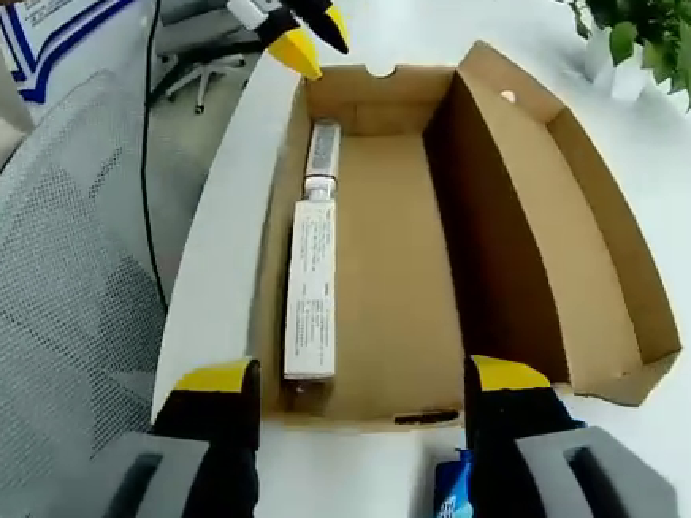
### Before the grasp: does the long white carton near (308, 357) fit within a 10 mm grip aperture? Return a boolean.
false

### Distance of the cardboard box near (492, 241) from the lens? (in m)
0.226 m or so.

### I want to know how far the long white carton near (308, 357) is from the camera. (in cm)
Close to 16.2 cm.

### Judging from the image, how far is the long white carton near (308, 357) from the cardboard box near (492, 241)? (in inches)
Just about 5.8 in.

